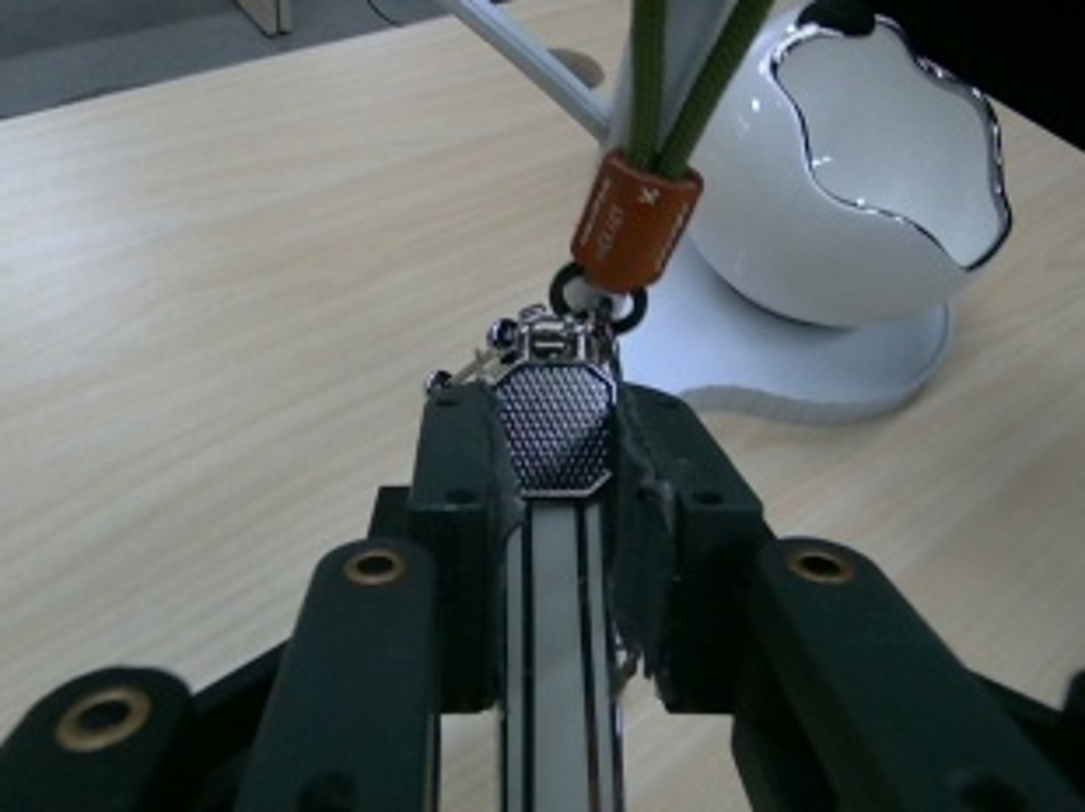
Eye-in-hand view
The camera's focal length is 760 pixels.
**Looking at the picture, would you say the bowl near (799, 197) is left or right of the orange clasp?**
Right.

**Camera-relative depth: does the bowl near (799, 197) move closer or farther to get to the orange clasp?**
Closer.

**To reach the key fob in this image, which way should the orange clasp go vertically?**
Down.

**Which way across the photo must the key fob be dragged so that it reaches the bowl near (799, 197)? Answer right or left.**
Right.

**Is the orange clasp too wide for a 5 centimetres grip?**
No.

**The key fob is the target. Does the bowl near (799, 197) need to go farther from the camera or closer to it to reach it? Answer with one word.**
Closer.

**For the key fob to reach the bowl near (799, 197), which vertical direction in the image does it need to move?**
Up.

